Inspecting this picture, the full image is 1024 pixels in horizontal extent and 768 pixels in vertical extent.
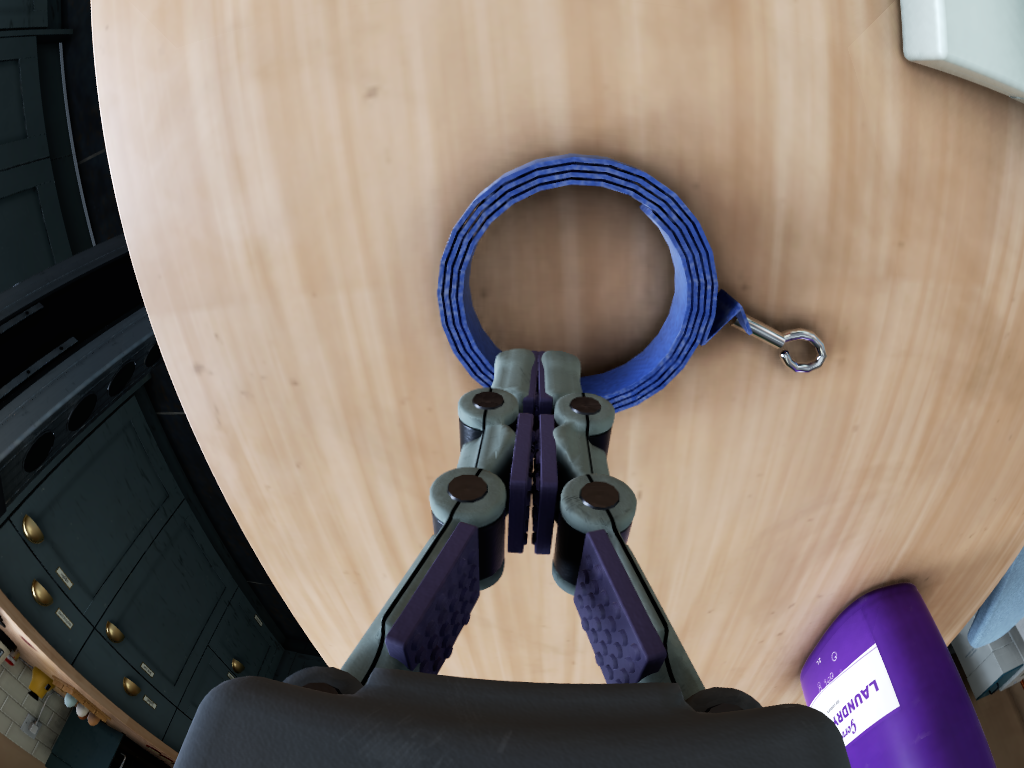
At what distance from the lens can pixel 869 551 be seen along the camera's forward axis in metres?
0.282

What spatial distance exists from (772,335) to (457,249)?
139 mm

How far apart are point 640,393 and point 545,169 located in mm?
98

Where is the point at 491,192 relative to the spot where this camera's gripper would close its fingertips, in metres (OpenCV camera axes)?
(-0.014, -0.075, 0.026)

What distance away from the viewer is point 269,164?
7.35 inches

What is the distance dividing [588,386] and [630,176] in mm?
91

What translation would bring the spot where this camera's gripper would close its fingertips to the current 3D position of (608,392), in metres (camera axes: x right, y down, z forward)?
(0.034, -0.004, 0.066)

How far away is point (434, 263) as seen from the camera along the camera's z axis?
0.677 ft

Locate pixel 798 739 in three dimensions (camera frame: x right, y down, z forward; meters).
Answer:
(0.030, 0.038, 0.037)

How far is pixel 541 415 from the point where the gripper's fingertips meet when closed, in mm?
22

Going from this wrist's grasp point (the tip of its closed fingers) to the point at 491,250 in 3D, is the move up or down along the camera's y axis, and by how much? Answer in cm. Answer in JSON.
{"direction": "up", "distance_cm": 6.3}

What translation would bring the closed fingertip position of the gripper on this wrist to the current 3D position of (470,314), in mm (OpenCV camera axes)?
(-23, -36, 60)

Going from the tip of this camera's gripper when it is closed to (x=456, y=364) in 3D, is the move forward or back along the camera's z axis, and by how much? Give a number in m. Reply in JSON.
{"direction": "forward", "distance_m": 0.091}

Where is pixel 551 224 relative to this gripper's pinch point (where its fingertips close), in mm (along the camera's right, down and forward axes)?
(9, -72, 55)

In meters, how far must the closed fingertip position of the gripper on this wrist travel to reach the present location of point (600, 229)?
0.094

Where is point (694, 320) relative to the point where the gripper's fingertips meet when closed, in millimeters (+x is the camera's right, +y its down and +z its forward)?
(66, -33, 47)

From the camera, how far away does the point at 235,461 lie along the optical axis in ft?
0.905

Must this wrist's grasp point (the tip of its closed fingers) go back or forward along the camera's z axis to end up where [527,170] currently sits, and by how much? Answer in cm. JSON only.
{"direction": "forward", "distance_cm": 2.2}

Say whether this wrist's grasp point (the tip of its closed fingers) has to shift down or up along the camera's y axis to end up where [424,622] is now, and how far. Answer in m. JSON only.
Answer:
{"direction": "down", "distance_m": 0.029}

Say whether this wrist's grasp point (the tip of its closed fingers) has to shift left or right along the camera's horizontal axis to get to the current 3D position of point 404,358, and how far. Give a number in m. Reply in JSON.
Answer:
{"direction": "left", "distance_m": 0.057}
